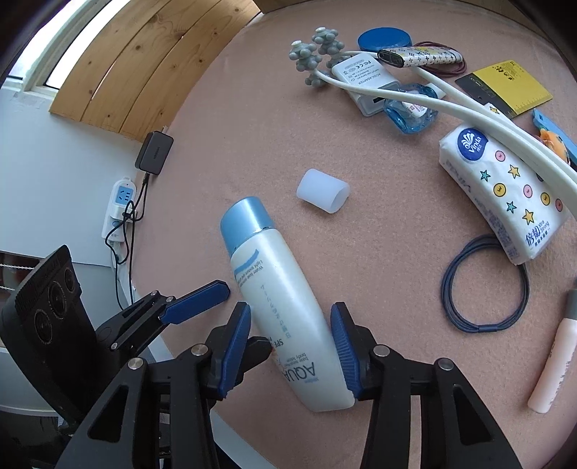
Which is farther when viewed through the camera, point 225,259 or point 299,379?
point 225,259

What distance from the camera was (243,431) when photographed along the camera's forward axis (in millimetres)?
153

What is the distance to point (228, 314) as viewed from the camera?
0.17 meters

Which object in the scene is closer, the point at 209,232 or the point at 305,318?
the point at 305,318

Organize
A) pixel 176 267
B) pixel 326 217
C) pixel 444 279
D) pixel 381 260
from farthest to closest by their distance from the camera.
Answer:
pixel 176 267, pixel 326 217, pixel 381 260, pixel 444 279

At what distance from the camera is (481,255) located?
0.282ft

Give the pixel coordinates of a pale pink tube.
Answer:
(552, 364)

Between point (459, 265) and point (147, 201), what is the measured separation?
1.319 ft

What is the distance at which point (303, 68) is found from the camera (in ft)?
0.43

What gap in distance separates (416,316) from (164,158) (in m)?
0.38

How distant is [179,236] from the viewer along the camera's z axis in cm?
23.2

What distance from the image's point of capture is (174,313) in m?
0.15

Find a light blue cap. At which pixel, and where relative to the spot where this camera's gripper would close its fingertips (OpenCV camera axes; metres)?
(247,224), offset (-0.026, -0.052, 0.001)

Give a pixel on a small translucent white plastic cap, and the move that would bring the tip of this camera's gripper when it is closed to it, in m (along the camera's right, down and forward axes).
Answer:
(323, 191), offset (0.019, -0.071, 0.000)

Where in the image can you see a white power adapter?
[364, 74]

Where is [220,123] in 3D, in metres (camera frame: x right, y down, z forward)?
(-0.082, -0.150, 0.224)

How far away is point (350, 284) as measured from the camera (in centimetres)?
12.5

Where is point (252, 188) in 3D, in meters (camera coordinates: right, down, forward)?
(-0.031, -0.051, 0.177)

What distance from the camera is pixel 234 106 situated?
0.21 metres

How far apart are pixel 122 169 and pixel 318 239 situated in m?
0.44

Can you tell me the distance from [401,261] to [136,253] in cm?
37.6
